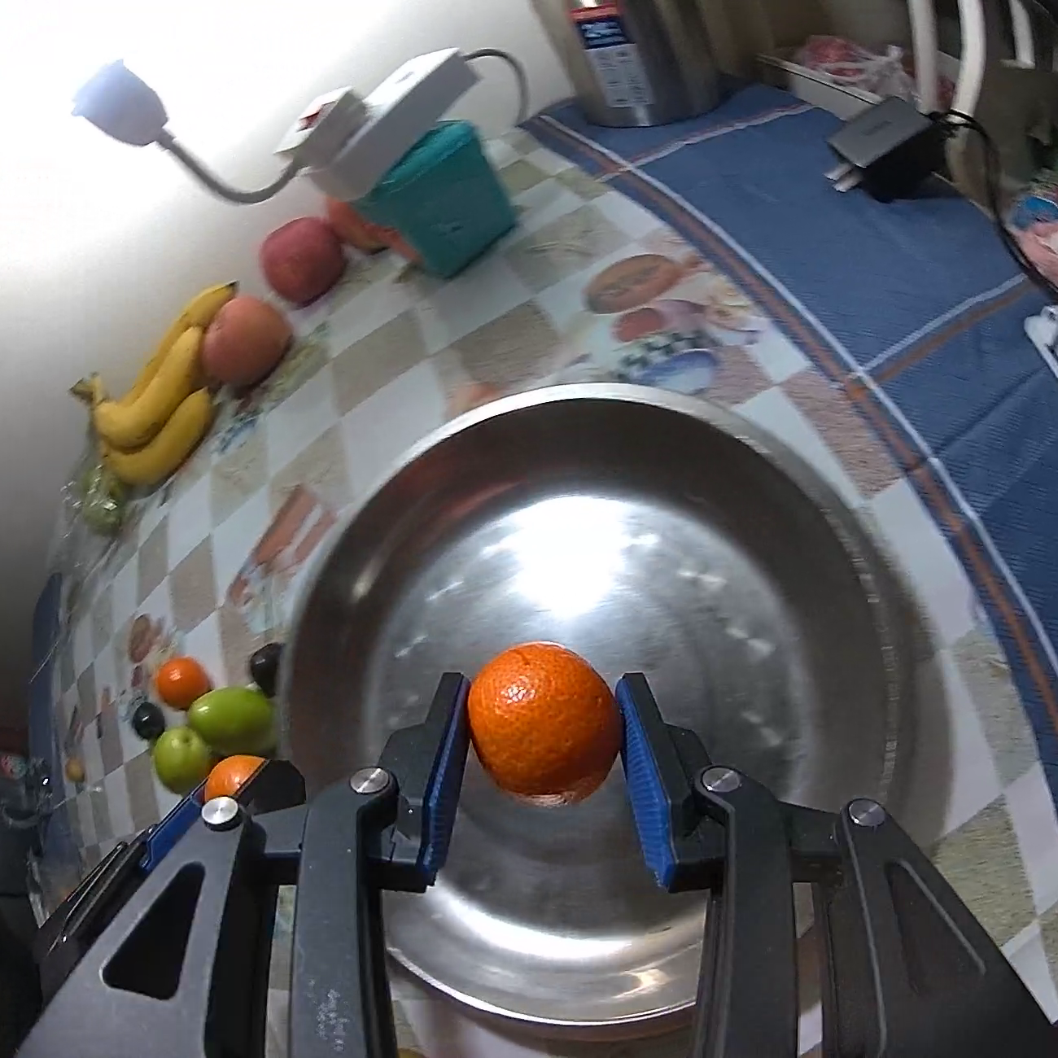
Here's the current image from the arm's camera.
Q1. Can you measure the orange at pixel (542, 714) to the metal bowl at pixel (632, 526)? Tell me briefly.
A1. The distance is about 0.105 m.

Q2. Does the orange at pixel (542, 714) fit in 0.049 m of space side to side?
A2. yes

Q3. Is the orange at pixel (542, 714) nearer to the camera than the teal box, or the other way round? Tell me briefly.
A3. The orange is nearer.

